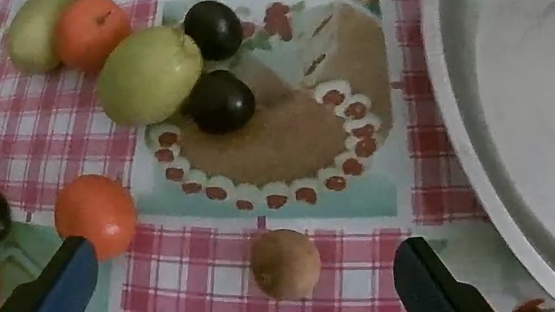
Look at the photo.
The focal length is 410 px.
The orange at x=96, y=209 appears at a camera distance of 155 mm.
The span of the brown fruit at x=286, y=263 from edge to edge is 26 mm.
